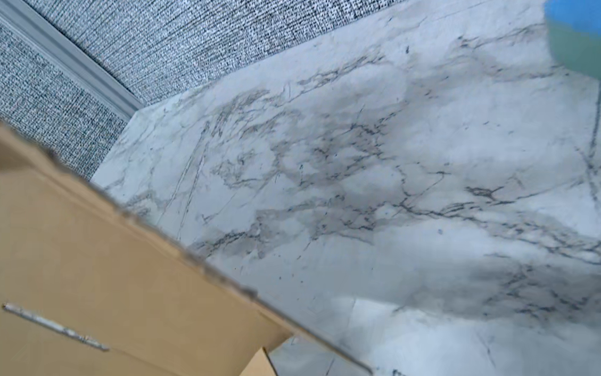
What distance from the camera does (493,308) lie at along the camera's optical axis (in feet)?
0.468

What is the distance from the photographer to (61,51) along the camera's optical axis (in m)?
0.686

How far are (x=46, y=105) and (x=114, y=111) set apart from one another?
0.112m

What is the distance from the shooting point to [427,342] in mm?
151

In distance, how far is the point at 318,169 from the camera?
0.268 m

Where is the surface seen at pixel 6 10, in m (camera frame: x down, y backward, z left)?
(-0.273, -0.635, 0.485)

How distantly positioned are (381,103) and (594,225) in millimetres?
156

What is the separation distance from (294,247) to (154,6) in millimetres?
454

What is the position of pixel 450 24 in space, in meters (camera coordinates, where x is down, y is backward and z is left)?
(-0.111, -0.262, -0.110)

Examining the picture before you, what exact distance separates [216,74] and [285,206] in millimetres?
380

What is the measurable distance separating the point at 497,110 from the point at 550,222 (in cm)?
7.2

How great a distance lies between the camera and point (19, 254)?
4.77 inches

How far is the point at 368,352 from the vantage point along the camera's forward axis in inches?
6.54

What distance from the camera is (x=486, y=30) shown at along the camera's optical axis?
0.234 meters

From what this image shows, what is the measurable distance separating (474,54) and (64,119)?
2.398 ft

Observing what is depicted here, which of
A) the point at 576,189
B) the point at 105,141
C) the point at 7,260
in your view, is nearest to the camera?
the point at 7,260

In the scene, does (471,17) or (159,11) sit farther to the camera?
(159,11)

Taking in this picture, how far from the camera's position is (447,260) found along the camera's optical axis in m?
0.166

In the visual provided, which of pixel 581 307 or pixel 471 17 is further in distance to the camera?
pixel 471 17

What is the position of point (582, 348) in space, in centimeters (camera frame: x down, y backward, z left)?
(5.3, -11.8, -10.0)

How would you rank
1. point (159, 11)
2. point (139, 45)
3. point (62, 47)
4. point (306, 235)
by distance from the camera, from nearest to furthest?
point (306, 235)
point (159, 11)
point (139, 45)
point (62, 47)

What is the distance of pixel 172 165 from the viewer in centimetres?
45.4
